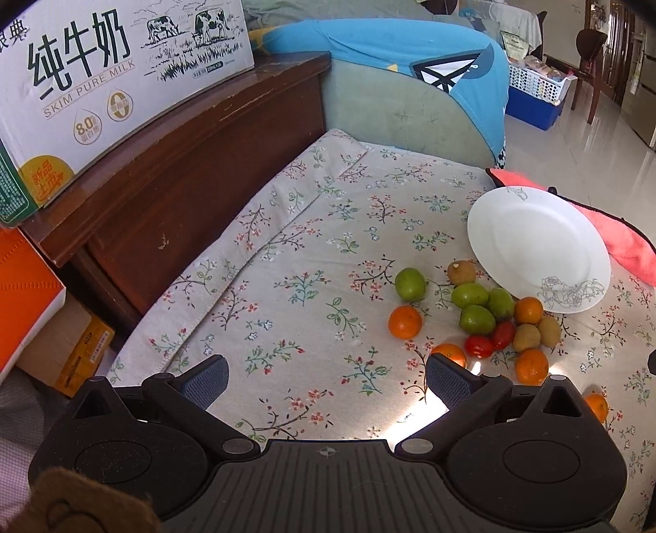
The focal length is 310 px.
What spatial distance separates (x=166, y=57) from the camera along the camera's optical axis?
23.0 centimetres

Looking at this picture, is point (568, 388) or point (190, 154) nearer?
point (568, 388)

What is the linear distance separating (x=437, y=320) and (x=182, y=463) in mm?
266

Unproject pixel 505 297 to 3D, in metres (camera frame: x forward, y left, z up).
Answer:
(0.260, -0.169, -0.013)

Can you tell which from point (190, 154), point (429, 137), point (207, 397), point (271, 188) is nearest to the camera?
point (207, 397)

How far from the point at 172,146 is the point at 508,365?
0.363 meters

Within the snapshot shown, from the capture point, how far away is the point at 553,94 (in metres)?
1.088

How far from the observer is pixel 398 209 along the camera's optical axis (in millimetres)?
391

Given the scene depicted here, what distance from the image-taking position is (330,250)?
13.74 inches

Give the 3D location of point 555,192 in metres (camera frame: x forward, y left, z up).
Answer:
(0.355, -0.342, 0.137)

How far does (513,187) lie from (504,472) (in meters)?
0.428

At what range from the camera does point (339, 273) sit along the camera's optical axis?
32.5cm

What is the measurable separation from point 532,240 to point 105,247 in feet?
1.525

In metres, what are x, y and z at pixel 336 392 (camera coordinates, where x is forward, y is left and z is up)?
(0.247, -0.007, -0.091)

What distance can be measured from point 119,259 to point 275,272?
0.171 m

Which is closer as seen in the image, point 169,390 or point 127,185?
point 169,390

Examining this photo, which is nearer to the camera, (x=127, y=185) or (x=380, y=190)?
(x=127, y=185)

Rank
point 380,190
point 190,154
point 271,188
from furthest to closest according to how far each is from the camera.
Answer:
point 380,190, point 271,188, point 190,154

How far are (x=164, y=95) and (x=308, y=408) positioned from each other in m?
0.348

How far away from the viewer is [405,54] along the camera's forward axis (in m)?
0.366

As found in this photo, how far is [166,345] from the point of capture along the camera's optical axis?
27.0 cm

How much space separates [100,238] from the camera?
20.5cm

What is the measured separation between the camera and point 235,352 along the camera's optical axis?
0.281 meters
